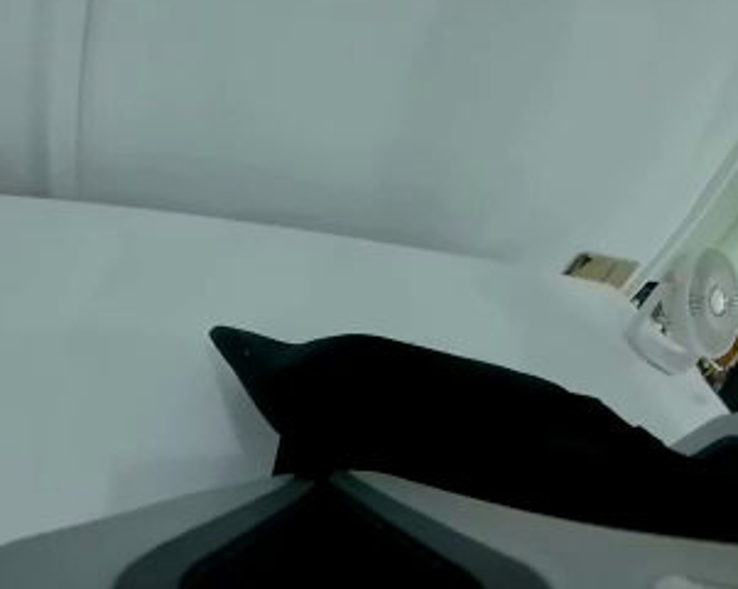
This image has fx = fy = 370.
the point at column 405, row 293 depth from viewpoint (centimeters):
34
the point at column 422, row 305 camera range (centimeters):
34
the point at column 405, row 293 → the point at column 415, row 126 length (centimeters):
21
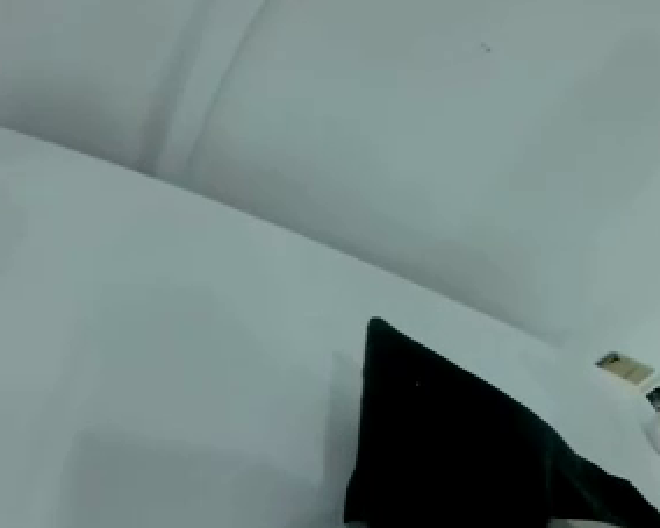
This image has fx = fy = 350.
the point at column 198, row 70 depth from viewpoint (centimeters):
28
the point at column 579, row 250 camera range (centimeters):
46
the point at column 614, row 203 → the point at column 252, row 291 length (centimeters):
50
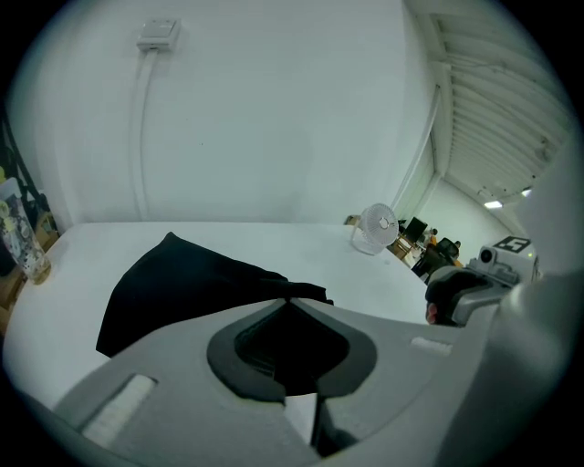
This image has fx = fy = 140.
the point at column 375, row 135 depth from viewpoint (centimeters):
62
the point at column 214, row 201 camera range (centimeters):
42
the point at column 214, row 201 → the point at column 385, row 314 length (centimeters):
58
